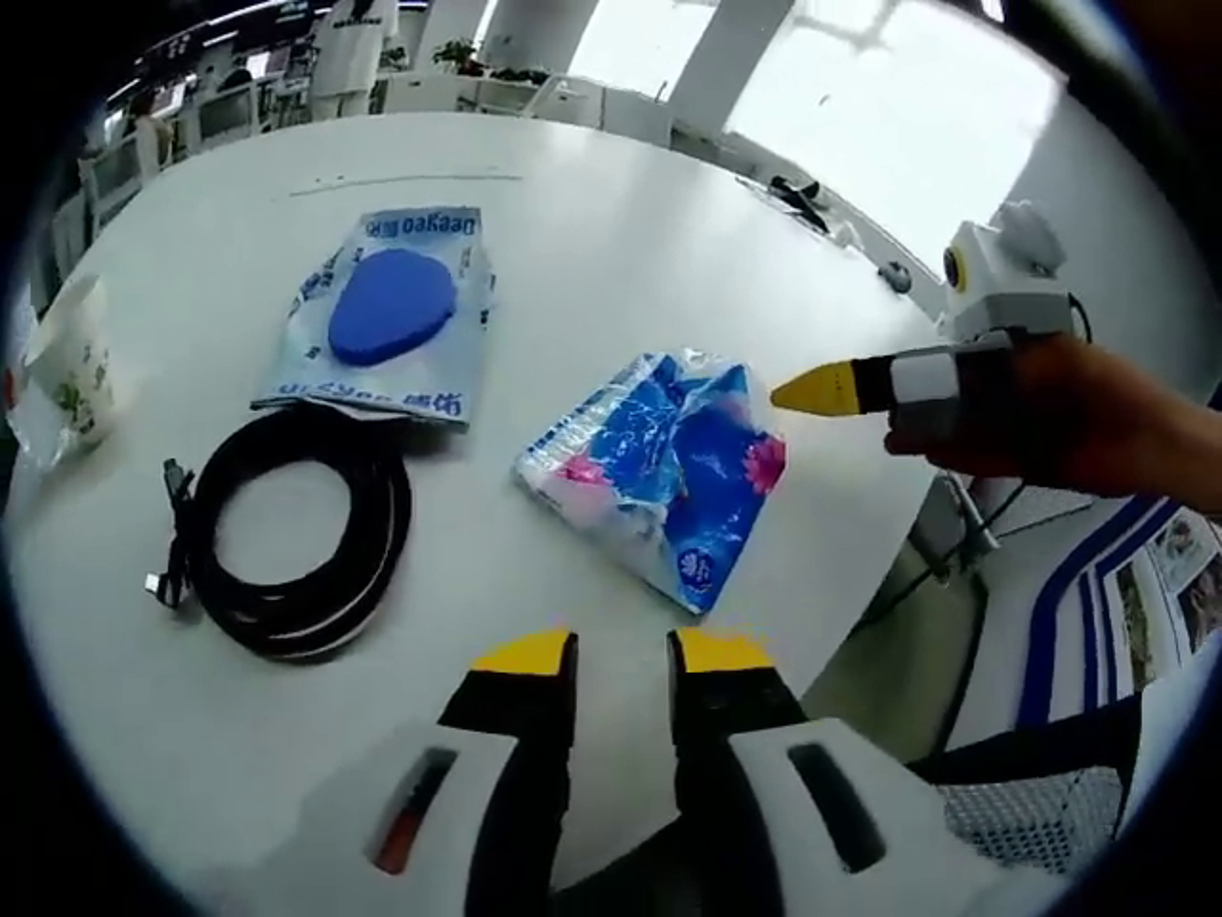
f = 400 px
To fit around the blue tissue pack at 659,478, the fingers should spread 11.3 cm.
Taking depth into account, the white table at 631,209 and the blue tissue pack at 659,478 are 43.5 cm apart.
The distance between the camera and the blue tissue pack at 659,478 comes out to 15.7 cm.
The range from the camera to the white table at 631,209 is 44.7 cm.
